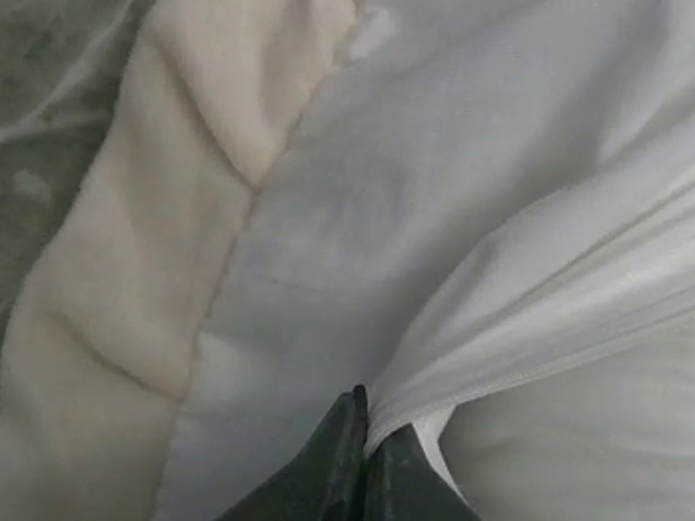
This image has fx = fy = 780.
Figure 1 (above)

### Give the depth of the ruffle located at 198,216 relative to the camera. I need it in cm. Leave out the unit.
18

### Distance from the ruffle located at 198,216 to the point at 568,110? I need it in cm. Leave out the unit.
9

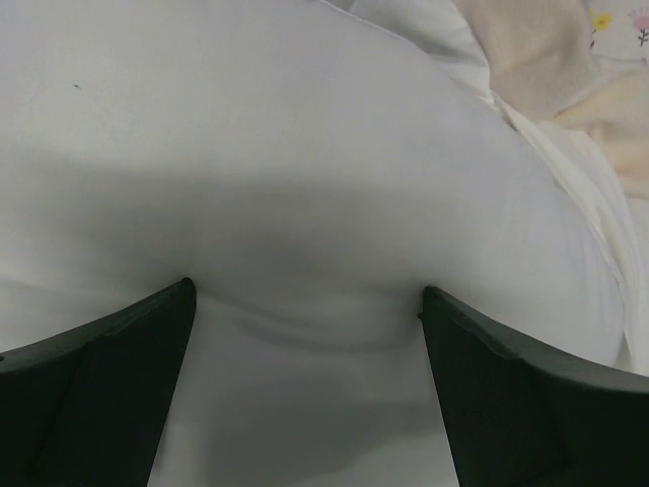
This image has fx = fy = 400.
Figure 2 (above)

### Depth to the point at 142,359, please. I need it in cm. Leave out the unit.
11

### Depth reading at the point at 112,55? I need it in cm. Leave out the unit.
13

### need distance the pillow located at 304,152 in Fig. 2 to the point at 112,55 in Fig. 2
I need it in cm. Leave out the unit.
7

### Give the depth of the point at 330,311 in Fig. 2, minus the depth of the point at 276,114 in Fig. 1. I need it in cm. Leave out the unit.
-4

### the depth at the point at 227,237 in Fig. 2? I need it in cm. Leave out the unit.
14

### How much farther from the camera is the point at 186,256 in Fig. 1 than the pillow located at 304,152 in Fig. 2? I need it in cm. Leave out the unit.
4

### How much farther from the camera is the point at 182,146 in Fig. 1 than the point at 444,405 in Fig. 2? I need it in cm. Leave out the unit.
6

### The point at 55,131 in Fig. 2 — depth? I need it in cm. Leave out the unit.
12

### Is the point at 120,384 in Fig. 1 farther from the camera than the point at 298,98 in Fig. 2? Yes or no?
Yes

